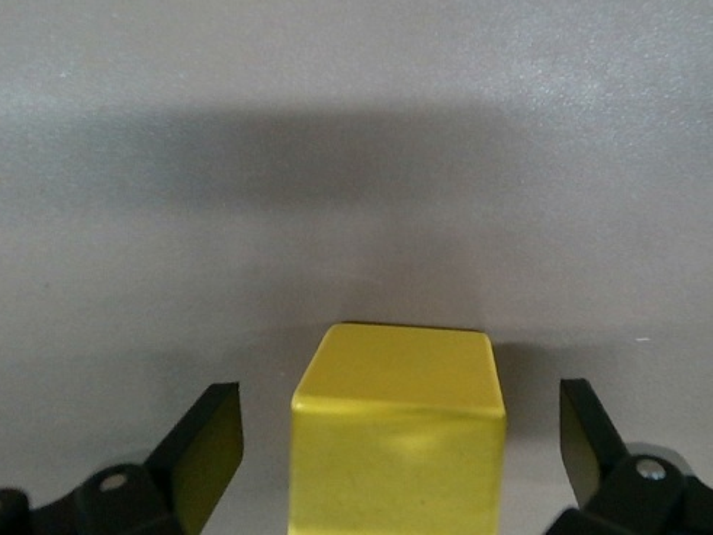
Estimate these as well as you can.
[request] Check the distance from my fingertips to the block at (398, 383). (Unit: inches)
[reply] 0.8
